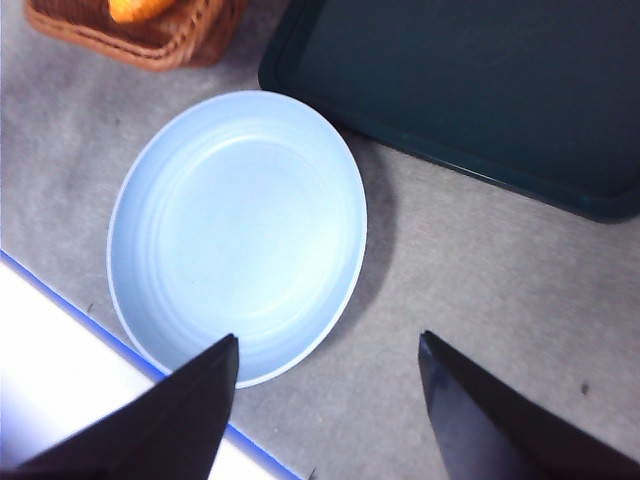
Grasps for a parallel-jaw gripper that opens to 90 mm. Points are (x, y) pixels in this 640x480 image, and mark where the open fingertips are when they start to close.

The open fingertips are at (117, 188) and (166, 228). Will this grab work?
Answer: No

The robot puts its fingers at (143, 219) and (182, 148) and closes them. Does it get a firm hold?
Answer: No

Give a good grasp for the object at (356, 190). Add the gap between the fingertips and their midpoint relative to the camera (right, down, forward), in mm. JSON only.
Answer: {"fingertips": [[272, 146], [290, 91]], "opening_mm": 41, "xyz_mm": [-32, -84, 318]}

